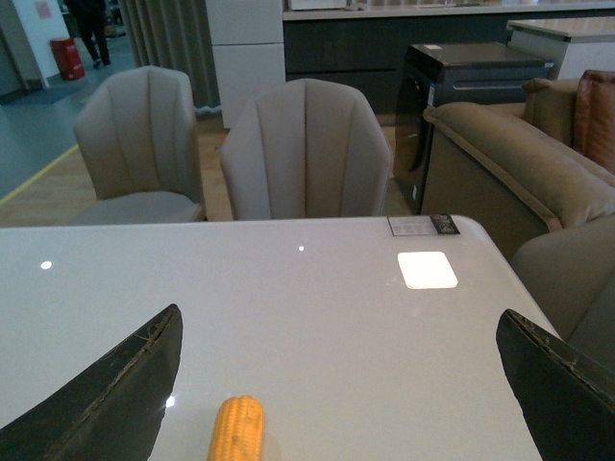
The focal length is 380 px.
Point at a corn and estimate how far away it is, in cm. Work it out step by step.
Location: (237, 428)
Opposite edges: (213, 428), (264, 428)
Size in the image = 264 − 213 = 51 px
Actual size ≈ 5.1 cm
Distance = focal length × actual size / size in the image = 380 × 5.1 / 51 = 38.0 cm
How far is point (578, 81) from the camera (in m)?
1.41
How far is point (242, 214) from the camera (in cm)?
102.0
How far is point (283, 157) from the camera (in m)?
1.03
